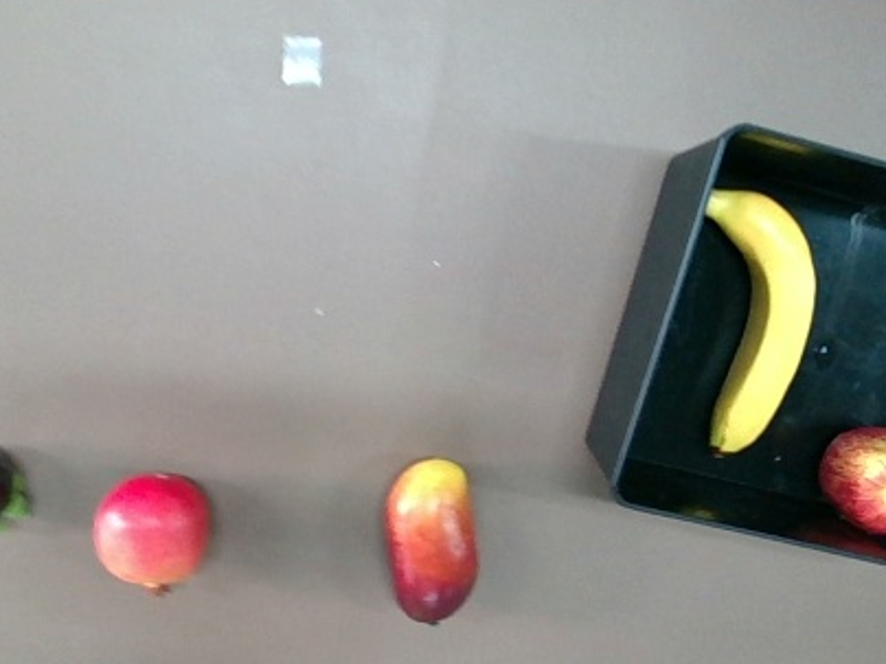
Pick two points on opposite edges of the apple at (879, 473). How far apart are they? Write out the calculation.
True span: about 7.5 cm
Opposite edges: (879, 428), (879, 533)
Span in pixels = 533 - 428 = 105 px
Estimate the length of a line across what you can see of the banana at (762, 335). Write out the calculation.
True span: about 16.3 cm
Opposite edges: (760, 193), (764, 429)
Span in pixels = sqrt((764 - 760)^2 + (429 - 193)^2) = 236 px
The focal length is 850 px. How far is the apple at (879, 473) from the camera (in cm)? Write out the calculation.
Distance from the camera = focal length * true span / span in pixels = 850 * 7.5 / 105 = 60.7 cm
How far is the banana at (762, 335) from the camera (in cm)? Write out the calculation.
Distance from the camera = focal length * true span / span in pixels = 850 * 16.3 / 236 = 58.7 cm
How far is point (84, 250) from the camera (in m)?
0.588
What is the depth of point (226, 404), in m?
0.617
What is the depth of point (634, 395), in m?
0.532
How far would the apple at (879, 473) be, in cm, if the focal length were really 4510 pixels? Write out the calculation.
Distance from the camera = focal length * true span / span in pixels = 4510 * 7.5 / 105 = 322.1 cm
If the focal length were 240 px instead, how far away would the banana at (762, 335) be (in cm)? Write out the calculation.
Distance from the camera = focal length * true span / span in pixels = 240 * 16.3 / 236 = 16.6 cm
